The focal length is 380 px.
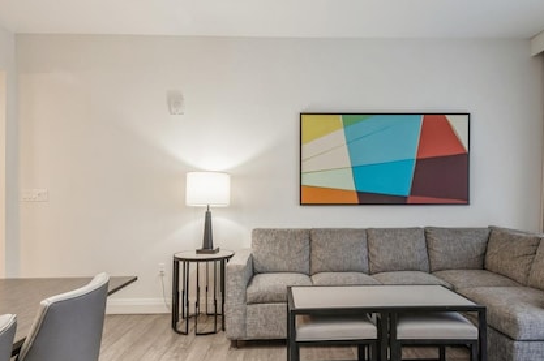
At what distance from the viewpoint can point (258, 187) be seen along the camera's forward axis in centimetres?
371

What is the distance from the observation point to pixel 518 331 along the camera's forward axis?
6.62ft

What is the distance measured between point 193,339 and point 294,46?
2.82 meters

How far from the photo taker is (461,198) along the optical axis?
3.56 m

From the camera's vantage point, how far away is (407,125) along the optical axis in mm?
3608

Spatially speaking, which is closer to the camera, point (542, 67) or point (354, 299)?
point (354, 299)

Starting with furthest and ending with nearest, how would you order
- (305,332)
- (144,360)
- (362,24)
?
(362,24), (144,360), (305,332)

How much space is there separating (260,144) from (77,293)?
267 cm

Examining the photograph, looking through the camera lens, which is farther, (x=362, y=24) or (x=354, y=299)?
(x=362, y=24)

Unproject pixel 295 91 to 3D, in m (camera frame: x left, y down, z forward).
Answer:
(-0.24, -0.87, 3.72)

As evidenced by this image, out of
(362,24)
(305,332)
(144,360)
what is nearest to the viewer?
(305,332)

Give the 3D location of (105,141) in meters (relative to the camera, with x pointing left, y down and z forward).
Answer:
(1.60, -0.37, 3.79)

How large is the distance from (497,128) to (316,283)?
7.97ft

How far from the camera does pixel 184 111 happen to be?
12.3 ft

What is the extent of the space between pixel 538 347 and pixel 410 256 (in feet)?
4.40

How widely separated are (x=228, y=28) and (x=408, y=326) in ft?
9.64

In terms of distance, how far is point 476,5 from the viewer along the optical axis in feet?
9.92

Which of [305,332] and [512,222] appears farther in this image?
[512,222]

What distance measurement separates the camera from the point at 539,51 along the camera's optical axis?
3489 millimetres

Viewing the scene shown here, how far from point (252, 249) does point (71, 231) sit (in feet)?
5.83

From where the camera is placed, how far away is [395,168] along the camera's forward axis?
360 cm

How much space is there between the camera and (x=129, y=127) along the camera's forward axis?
3.79 metres

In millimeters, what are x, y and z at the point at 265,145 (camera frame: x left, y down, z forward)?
(52, -342, 3723)
